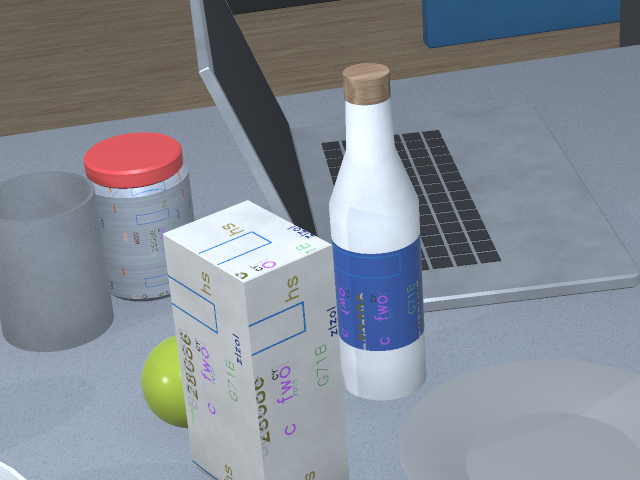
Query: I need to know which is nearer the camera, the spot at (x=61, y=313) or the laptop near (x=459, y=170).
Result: the spot at (x=61, y=313)
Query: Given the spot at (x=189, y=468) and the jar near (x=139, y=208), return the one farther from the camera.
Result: the jar near (x=139, y=208)
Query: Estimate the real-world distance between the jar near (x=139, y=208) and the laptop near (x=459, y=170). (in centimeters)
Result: roughly 32.4 centimetres
